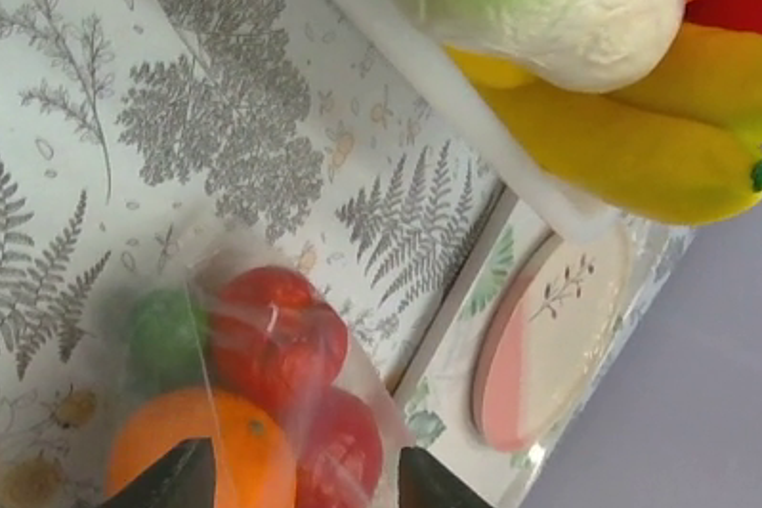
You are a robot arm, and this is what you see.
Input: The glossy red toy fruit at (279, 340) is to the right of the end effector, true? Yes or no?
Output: no
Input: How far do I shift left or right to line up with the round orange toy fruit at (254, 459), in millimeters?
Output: About 19 millimeters to the left.
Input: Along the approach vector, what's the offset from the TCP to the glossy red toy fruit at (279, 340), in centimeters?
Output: Still 11.1 centimeters.
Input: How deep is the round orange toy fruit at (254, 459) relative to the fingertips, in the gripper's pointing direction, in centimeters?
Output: 6.7 centimeters along the approach axis.
